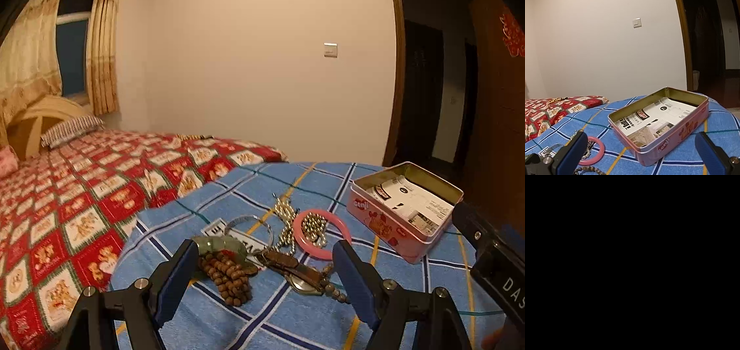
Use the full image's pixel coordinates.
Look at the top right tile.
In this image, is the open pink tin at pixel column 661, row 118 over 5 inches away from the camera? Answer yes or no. Yes
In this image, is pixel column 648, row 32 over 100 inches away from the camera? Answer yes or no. No
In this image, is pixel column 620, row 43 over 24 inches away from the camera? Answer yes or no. Yes
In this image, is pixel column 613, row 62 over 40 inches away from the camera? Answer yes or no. Yes
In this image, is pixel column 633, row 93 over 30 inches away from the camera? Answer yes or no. Yes
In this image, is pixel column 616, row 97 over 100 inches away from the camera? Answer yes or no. No
